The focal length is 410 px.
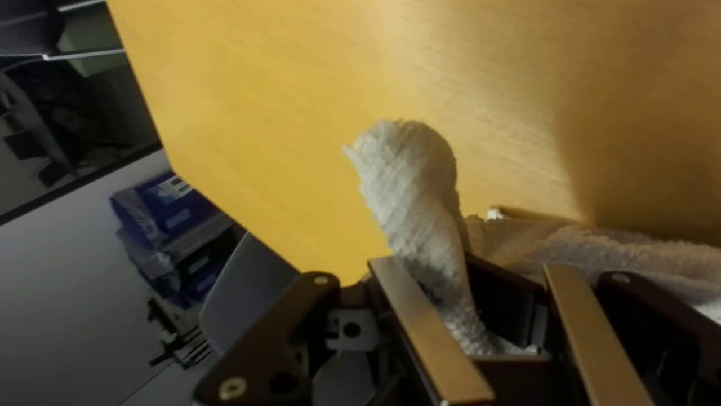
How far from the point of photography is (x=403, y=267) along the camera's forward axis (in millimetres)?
127

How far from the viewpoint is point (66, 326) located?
3.743 m

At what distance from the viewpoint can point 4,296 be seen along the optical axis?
3230mm

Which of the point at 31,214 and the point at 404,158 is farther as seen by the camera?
the point at 31,214

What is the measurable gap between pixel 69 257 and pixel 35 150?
1648 millimetres

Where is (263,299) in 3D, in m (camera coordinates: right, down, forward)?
(-0.173, 0.166, 0.727)

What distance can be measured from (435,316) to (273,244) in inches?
24.52

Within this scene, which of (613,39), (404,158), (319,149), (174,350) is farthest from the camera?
(174,350)

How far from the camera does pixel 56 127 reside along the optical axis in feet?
14.142

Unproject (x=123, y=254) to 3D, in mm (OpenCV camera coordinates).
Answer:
(-2239, 458, 3870)

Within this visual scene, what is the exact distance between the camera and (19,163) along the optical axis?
14.049ft

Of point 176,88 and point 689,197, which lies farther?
point 176,88

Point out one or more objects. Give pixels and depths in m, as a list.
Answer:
- towel [414, 186]: 0.131 m

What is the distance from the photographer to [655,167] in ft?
0.732

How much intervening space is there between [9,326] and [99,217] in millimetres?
1086

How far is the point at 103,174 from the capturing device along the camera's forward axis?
3478 mm

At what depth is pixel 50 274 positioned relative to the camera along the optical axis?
11.271 ft

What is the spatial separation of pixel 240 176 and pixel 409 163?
1.779 feet
